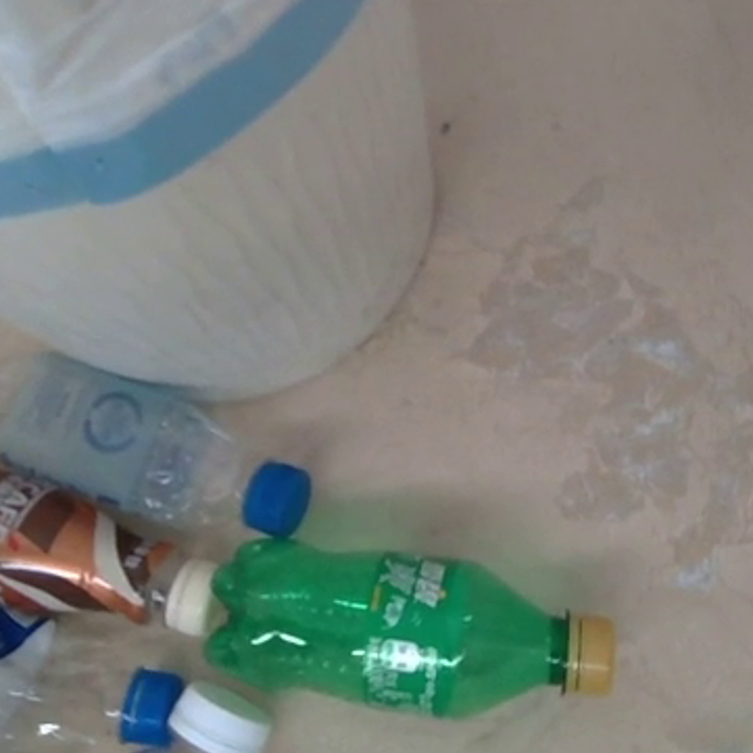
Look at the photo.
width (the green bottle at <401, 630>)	0.06m
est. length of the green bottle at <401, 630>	0.19m
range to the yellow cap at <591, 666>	0.31m
